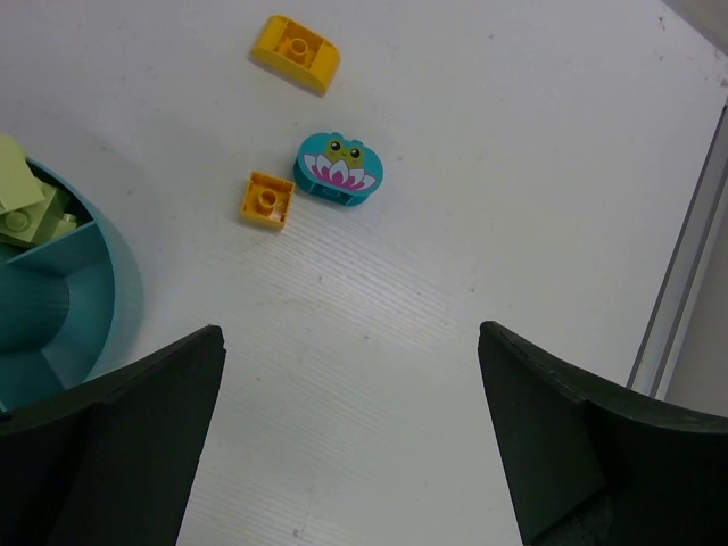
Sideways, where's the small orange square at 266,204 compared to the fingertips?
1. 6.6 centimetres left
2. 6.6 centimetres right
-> 1
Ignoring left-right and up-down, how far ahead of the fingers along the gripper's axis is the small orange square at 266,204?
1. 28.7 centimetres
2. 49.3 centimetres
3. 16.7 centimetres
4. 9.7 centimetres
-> 3
